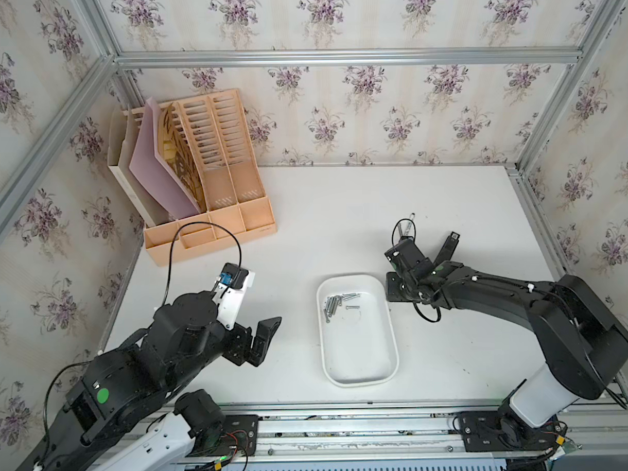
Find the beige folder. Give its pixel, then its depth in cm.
(124, 125), 88.6 cm
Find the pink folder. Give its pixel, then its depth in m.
(143, 160), 0.839 m
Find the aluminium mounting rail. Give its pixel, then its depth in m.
(325, 435), 0.758 m
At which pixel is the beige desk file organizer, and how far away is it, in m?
(209, 138), 1.112 m
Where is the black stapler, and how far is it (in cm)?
(452, 240), 101.2 cm
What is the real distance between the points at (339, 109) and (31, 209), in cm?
77.8
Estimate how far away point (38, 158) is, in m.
0.699
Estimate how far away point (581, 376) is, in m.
0.457
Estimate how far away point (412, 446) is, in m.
0.739
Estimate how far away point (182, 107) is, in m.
1.020
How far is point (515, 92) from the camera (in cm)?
108.6
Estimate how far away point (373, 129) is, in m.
1.174
